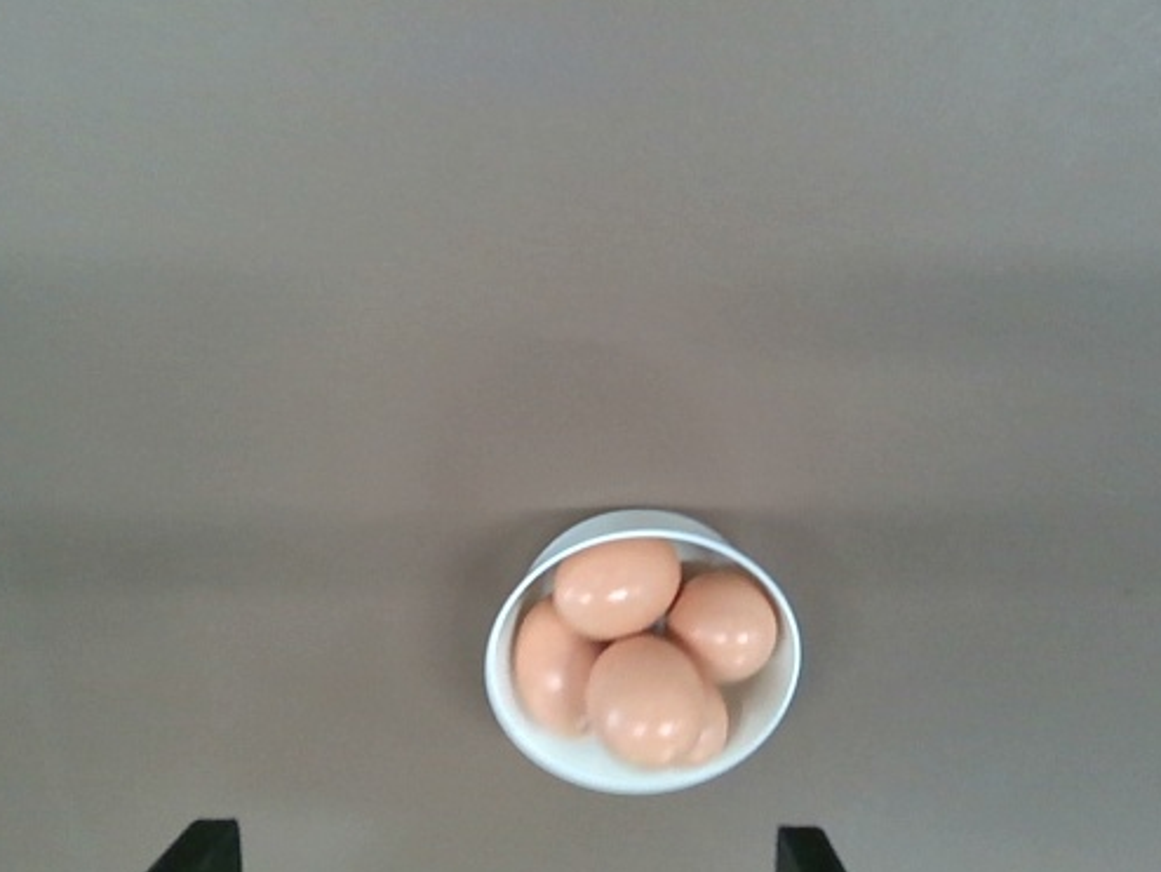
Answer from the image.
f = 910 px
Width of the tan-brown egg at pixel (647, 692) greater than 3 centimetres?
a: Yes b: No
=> a: Yes
